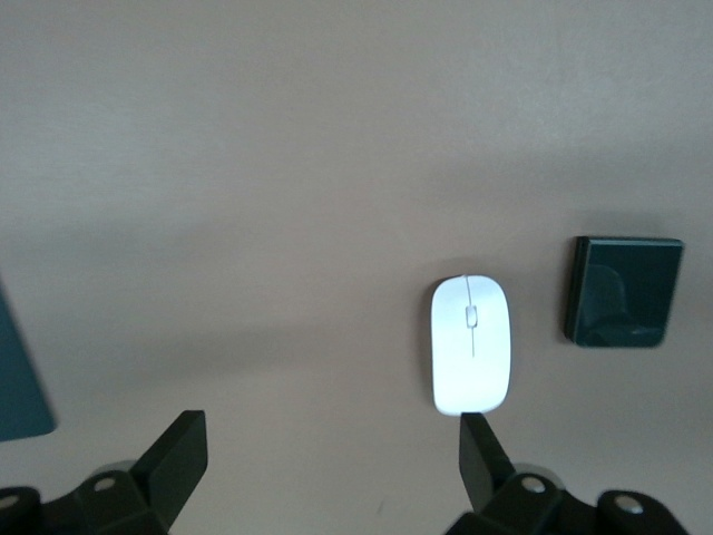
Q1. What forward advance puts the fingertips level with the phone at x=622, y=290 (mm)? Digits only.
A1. 157

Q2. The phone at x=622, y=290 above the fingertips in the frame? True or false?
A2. true

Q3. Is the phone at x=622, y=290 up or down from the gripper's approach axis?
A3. up

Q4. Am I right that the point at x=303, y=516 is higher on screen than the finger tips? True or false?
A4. false

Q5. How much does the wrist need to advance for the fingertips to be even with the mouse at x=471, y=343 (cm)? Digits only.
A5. 14.6

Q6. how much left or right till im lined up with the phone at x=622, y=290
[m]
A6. 0.204 right

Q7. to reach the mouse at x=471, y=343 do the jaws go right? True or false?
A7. true

